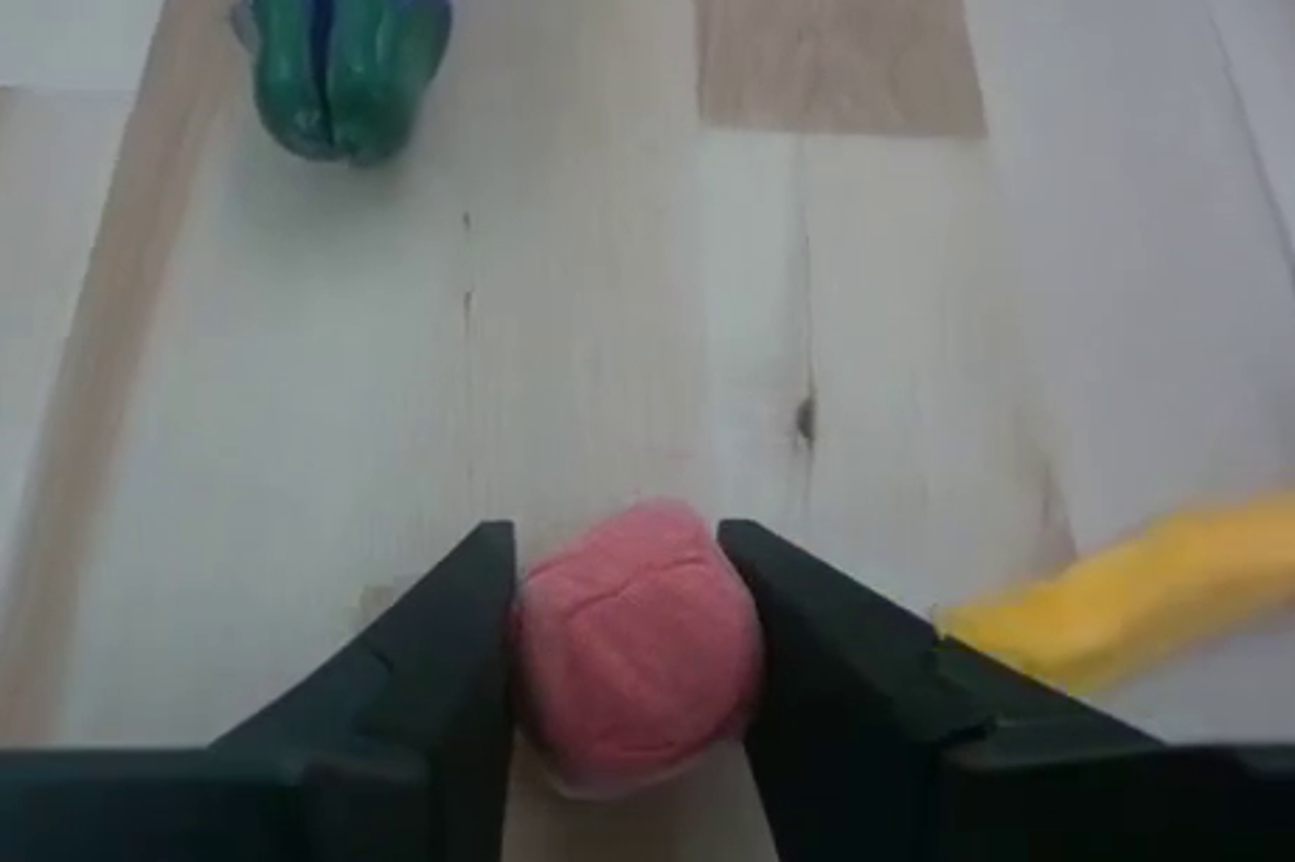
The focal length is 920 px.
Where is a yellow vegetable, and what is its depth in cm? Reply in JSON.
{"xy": [1223, 562], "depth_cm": 10.6}
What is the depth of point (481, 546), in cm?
9.8
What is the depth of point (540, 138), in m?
0.140
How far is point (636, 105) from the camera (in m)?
0.143
